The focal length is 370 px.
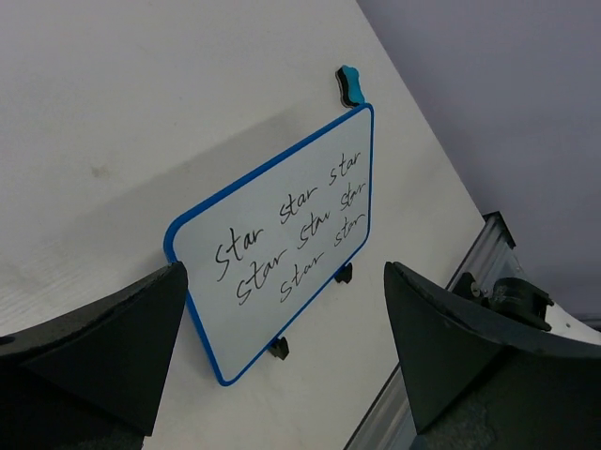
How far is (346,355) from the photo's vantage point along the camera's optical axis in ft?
1.658

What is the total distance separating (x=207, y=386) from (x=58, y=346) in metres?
0.350

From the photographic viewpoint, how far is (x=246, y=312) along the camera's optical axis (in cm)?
36.4

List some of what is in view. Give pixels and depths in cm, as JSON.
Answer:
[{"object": "small blue bone-shaped eraser", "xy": [350, 86], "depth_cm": 62.9}]

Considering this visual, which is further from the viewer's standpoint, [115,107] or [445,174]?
[445,174]

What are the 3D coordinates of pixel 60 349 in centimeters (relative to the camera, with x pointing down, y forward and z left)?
(2.4, 7.3, 4.8)

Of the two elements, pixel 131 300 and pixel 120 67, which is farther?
pixel 120 67

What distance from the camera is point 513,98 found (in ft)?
2.307

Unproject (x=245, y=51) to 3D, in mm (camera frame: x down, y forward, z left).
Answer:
(-261, 537, 78)

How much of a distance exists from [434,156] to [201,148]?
1.663 ft

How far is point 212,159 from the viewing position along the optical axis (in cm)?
46.0

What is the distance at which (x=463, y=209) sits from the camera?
0.777m

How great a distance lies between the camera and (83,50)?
1.317ft

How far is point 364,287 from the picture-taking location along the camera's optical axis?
557 millimetres

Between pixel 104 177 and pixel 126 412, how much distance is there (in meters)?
0.335

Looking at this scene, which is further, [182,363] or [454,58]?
[454,58]

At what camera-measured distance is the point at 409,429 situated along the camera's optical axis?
54.1cm

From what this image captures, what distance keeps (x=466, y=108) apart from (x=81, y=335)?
83.9 centimetres
